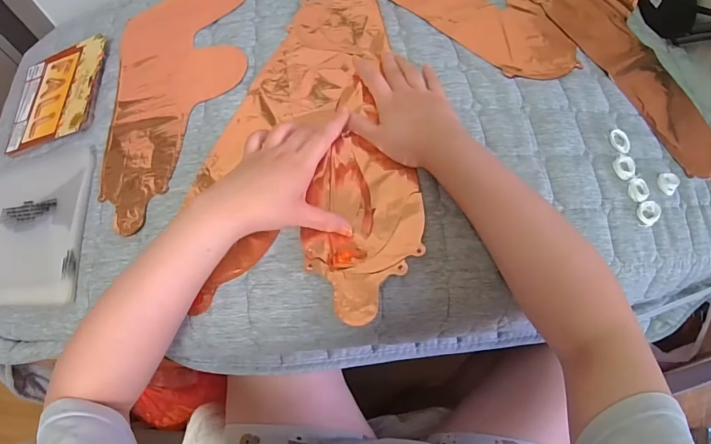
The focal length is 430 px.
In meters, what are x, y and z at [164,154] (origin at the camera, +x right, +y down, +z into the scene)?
(-0.225, -0.086, 0.477)

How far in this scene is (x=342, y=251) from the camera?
424 millimetres

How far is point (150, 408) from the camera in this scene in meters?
0.636

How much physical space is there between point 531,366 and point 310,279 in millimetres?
451

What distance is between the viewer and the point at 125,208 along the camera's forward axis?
45.5cm

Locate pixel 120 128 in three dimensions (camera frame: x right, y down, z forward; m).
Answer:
(-0.305, -0.132, 0.501)

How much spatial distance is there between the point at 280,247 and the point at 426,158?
0.175 meters

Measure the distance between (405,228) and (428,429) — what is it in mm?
374

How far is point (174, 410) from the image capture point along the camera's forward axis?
0.659 metres

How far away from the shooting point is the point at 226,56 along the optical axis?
20.91 inches

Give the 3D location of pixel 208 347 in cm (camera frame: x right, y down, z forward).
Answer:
(-15.5, 13.4, 42.6)

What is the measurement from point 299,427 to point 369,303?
0.253 metres

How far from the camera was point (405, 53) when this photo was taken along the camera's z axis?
20.25 inches

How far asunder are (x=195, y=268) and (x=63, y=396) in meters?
0.173

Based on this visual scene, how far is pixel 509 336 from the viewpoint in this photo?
590mm

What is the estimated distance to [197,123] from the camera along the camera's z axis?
1.621ft

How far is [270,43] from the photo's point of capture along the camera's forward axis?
0.534m
